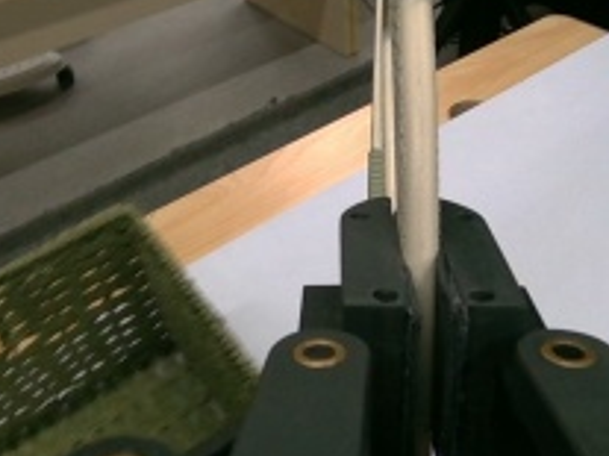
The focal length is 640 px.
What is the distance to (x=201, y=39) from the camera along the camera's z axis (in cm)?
207.6

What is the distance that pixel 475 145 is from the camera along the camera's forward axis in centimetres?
56.5

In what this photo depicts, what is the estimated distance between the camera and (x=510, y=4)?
1.574 metres

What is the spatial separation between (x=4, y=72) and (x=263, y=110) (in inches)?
27.89

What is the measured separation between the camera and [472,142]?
1.872 ft

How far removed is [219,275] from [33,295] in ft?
0.510

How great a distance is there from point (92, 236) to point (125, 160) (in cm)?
134.0

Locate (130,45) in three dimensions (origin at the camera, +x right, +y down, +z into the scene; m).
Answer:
(-0.557, -0.590, 2.081)

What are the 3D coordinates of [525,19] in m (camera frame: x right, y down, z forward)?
(0.560, -0.530, 1.574)

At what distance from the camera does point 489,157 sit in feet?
1.813

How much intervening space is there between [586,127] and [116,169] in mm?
1273

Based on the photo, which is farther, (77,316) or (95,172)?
(95,172)

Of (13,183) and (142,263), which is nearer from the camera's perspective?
(142,263)

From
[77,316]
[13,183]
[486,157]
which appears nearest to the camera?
[77,316]

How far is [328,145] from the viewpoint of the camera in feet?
2.015

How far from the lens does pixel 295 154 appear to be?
0.608 metres

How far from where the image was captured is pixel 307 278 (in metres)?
0.469

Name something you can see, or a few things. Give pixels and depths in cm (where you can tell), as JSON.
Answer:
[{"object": "thin hanger bar", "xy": [416, 83]}, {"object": "basket", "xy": [16, 336], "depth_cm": 35.3}]
